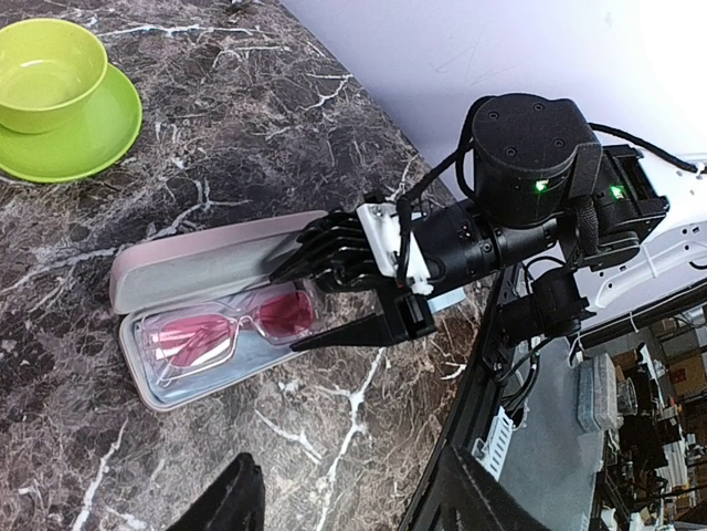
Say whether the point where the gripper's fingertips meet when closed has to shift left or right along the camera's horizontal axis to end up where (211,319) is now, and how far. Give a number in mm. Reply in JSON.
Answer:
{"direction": "left", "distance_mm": 95}

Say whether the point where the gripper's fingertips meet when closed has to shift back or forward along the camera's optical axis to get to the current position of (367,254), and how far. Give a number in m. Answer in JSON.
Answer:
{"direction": "forward", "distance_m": 0.084}

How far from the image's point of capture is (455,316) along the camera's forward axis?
1.563 ft

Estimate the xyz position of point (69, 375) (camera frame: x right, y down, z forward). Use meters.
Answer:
(-0.177, 0.070, 0.193)

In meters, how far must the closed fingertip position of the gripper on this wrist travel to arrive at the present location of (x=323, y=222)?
0.115

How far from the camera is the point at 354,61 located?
0.640 metres

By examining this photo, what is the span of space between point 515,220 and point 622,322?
64.4 cm

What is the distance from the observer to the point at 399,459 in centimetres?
32.9

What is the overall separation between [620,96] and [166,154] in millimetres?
650

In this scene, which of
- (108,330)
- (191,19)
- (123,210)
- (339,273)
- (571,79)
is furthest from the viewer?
(571,79)

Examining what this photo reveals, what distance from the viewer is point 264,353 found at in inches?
11.07

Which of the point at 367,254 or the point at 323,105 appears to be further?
the point at 323,105

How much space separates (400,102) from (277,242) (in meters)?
0.506

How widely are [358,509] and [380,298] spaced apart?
0.194 metres

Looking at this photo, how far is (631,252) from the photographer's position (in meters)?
0.215

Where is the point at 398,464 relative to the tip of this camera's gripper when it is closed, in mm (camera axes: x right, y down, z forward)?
(49, 133, 233)

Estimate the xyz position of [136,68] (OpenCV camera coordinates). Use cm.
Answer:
(-21.6, -20.6, 31.6)

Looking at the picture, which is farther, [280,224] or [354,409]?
[354,409]

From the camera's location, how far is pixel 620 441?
260.6 cm

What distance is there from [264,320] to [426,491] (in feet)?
0.793

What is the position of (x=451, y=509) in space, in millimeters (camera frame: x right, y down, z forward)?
(25, 56, 73)

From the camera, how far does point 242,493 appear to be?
71 millimetres

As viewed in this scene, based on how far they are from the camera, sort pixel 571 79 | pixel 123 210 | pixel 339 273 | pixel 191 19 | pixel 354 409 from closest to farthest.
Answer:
pixel 339 273
pixel 123 210
pixel 354 409
pixel 191 19
pixel 571 79

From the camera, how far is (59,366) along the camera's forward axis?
19.0cm

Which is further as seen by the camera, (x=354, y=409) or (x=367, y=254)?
(x=354, y=409)

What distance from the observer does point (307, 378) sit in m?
0.307

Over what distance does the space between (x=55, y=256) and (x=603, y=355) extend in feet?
2.992
